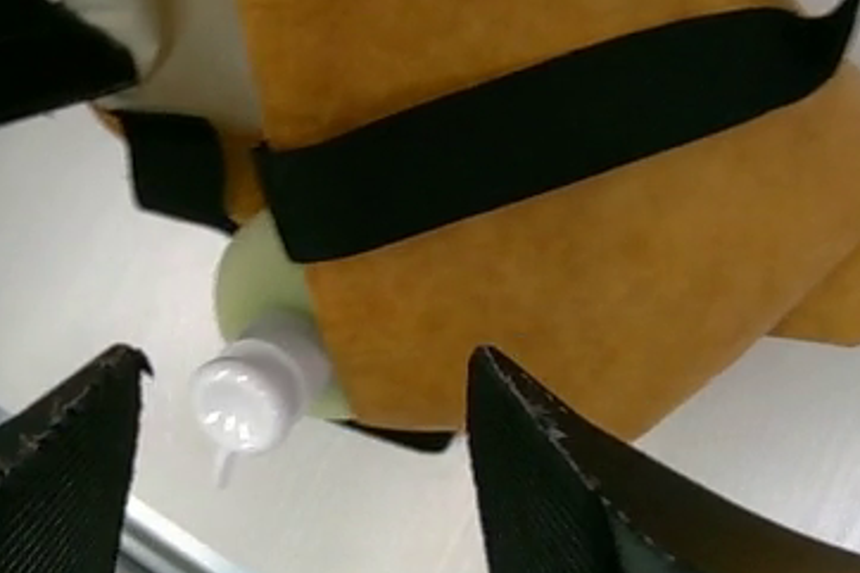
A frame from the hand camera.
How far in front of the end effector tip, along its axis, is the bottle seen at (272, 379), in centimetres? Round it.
I'd say 5 centimetres.
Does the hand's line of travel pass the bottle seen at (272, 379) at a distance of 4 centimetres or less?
No.
